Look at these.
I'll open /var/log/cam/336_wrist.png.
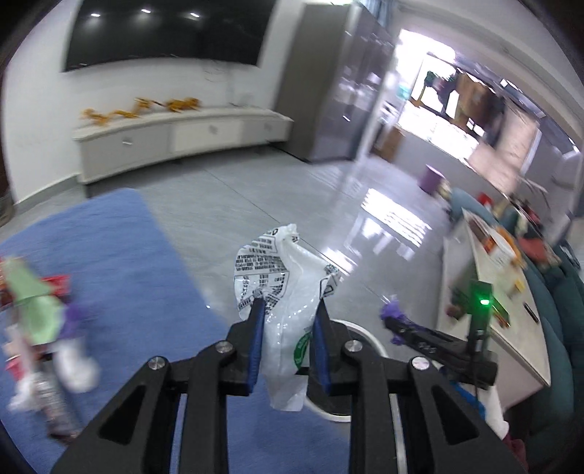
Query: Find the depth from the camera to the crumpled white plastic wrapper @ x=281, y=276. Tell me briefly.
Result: Roughly 0.13 m.
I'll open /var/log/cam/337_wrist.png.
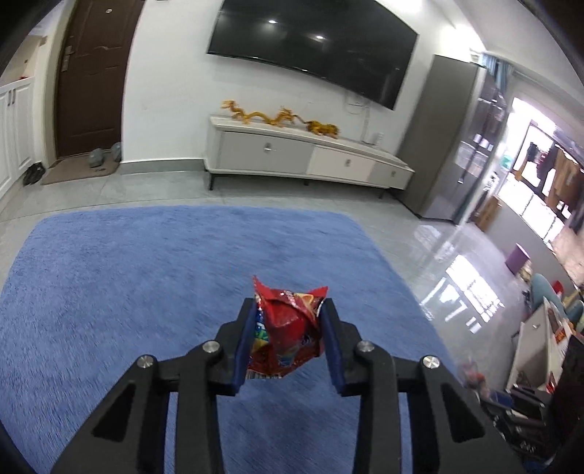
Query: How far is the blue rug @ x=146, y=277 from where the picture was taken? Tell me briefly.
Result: 0.20 m from the camera.
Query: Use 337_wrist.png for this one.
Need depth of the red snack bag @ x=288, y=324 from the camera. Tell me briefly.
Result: Maybe 0.10 m.
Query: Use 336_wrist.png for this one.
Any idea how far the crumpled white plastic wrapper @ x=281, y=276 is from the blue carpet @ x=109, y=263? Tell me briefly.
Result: Just about 0.26 m.
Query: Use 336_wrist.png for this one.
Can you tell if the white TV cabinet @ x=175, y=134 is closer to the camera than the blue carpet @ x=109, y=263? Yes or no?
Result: No
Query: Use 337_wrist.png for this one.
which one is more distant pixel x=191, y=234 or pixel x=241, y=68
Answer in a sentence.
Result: Pixel x=241, y=68 is deeper.
